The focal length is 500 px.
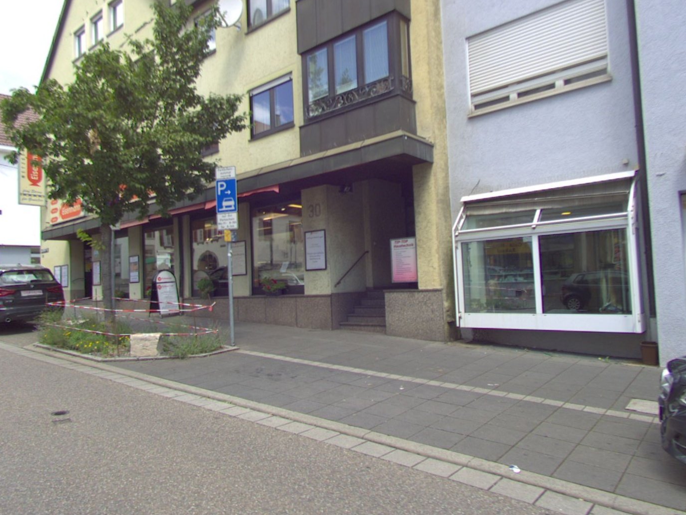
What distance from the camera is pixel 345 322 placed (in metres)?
11.2

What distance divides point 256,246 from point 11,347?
5915 mm

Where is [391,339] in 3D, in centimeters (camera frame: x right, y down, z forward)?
(93, 155, 977)

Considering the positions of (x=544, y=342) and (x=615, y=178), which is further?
(x=544, y=342)

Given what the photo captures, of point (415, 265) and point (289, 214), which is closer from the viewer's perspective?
point (415, 265)

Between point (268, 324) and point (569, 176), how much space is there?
724cm

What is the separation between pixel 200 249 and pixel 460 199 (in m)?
8.30

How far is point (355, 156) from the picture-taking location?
926 centimetres

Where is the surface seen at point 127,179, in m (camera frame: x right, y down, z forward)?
(-3.79, -1.33, 8.53)

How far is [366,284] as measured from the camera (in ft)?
39.2

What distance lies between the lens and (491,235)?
8.70 metres

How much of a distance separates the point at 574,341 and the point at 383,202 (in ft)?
18.6

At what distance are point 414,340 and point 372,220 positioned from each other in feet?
11.7

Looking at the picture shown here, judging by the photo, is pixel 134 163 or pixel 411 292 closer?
pixel 134 163

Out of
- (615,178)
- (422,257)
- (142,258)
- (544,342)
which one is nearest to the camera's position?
(615,178)

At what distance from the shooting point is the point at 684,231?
704 centimetres

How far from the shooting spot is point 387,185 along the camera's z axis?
1271 centimetres

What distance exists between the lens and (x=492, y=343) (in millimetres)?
9184

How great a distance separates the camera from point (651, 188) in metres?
7.63

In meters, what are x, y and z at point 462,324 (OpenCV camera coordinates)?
(2.21, 1.21, 9.39)

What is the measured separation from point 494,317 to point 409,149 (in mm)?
3156

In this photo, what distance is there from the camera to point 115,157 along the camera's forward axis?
809 cm

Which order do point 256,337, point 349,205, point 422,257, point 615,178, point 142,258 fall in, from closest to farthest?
point 615,178 < point 422,257 < point 256,337 < point 349,205 < point 142,258
